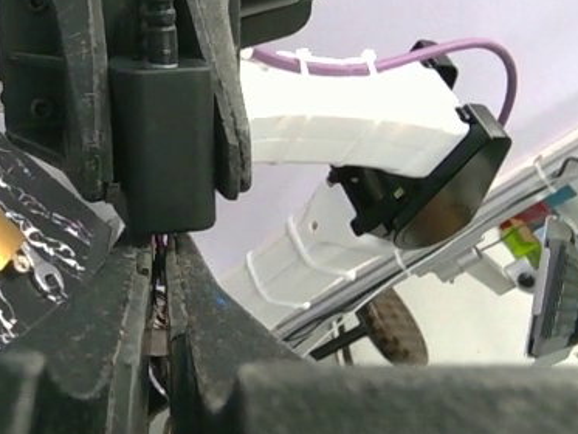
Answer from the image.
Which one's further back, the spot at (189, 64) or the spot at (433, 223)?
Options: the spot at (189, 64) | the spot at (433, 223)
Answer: the spot at (433, 223)
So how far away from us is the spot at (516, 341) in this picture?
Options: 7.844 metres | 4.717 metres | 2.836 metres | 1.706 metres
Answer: 2.836 metres
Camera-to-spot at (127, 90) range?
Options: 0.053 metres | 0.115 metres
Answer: 0.115 metres
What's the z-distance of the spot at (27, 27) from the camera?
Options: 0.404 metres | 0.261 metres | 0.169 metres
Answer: 0.169 metres
